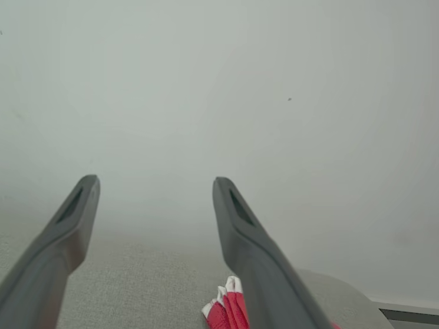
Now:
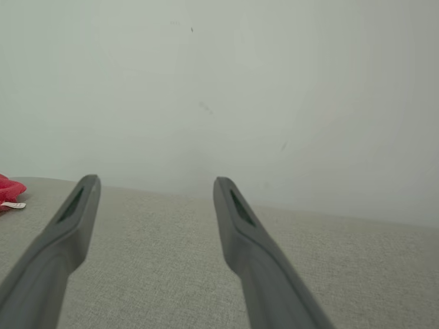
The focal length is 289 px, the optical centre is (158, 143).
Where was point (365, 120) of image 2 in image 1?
[151, 145]
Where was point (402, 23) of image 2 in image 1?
[180, 71]
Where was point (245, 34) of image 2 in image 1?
[53, 51]
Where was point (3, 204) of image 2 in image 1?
out of view
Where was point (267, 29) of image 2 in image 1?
[74, 50]
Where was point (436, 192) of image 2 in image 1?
[200, 206]
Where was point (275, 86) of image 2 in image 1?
[80, 105]
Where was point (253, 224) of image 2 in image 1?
on the gripper
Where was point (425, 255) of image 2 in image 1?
[127, 279]
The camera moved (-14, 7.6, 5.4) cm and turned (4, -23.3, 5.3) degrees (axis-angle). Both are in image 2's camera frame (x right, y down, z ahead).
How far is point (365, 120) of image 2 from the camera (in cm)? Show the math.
Match in image 1: (151, 145)
Lens distortion: too large to triangulate
Depth ≈ 50.2 cm
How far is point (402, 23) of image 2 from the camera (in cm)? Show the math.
Match in image 1: (180, 71)
Lens distortion: too large to triangulate
Depth ≈ 43.4 cm
